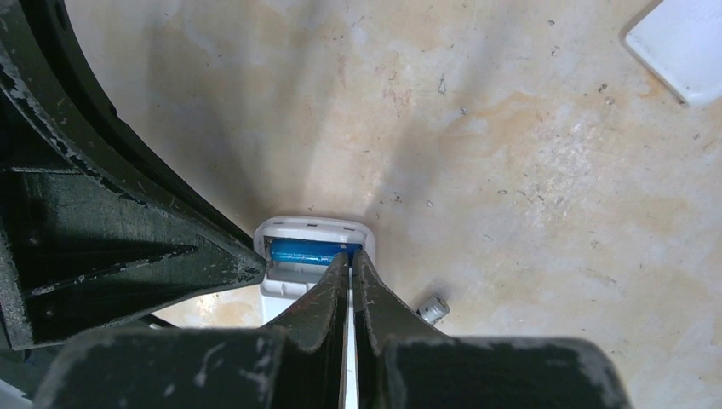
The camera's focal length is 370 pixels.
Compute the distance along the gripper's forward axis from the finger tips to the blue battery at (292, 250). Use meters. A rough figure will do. 0.01 m
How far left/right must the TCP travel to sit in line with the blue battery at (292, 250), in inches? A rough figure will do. left by 1 in
